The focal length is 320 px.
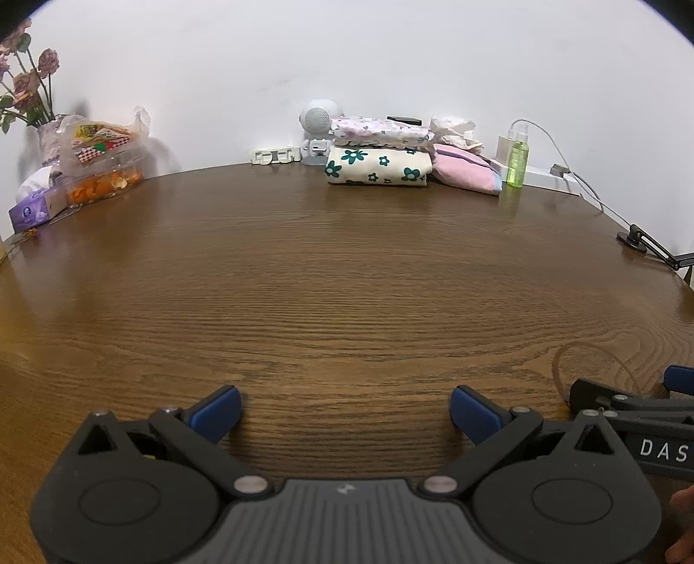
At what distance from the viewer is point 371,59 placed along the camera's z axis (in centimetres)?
48.5

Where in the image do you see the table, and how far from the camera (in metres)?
[347, 277], 0.249 metres

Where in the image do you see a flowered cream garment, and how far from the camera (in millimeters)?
[378,167], 414 millimeters

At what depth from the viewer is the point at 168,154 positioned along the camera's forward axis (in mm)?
593

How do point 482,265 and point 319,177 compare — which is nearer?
point 482,265

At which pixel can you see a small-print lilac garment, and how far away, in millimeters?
[379,129], 388 millimeters

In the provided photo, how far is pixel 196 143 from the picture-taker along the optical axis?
58.4 centimetres

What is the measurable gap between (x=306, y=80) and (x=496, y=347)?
617 millimetres

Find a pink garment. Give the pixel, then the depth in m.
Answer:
[466, 167], 0.442 m

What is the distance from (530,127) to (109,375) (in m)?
0.810

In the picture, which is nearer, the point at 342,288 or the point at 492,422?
the point at 492,422

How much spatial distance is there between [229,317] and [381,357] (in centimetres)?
10.6

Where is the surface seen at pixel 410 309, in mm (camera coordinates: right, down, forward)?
(43, -4, 218)

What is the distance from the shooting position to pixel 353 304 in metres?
0.223

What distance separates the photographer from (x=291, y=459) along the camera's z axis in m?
0.133

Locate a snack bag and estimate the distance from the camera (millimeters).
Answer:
(101, 139), 444 millimeters

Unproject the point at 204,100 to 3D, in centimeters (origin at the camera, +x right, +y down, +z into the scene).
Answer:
(-31.0, -46.2, 52.7)

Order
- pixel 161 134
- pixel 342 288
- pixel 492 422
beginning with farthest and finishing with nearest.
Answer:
1. pixel 161 134
2. pixel 342 288
3. pixel 492 422

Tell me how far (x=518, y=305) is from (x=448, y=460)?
0.145 metres

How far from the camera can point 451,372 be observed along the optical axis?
174 mm

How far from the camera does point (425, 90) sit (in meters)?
0.519

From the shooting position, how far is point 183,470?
6.0cm
